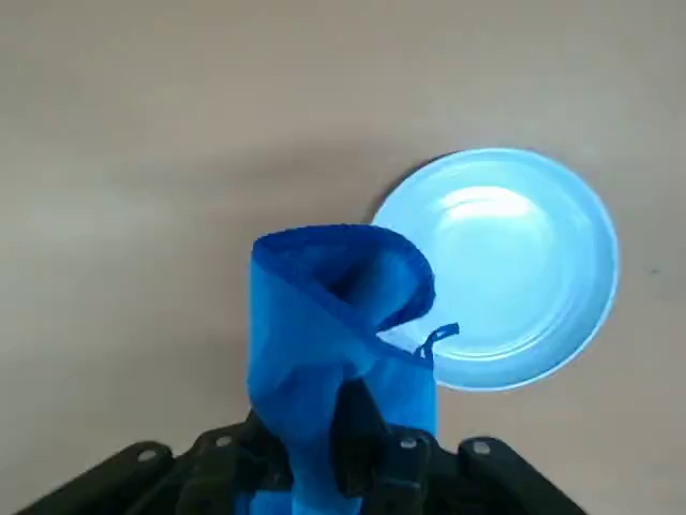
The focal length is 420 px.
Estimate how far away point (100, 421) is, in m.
0.423
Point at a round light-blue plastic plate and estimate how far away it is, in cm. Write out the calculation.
Pixel: (516, 236)
Edges: (487, 149), (511, 386)
Size in the image = sqrt((511 - 487)^2 + (386 - 149)^2) = 238 px
Physical size ≈ 19.5 cm
Distance = focal length * physical size / size in the image = 420 * 19.5 / 238 = 34.4 cm
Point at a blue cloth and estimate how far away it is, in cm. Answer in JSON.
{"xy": [311, 300], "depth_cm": 12.8}
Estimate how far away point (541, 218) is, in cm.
32.7
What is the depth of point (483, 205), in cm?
33.0
